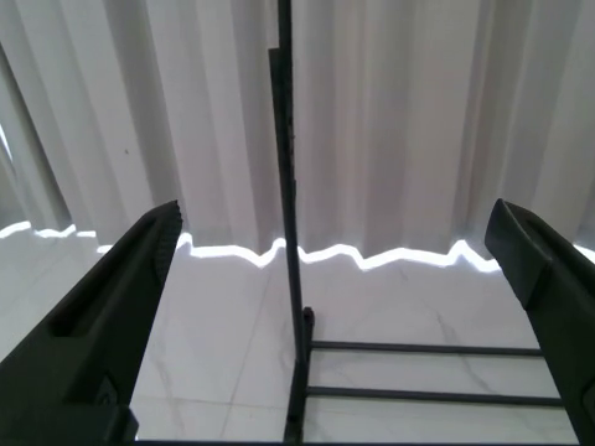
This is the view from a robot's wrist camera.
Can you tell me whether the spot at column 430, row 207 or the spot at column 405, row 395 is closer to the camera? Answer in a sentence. The spot at column 405, row 395 is closer.
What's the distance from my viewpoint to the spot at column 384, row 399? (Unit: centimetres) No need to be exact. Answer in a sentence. It's 90 cm away.
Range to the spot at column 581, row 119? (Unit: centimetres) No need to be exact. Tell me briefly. Depth: 101 cm.
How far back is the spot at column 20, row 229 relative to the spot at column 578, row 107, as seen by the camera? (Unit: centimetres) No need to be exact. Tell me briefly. Looks like 54 cm.
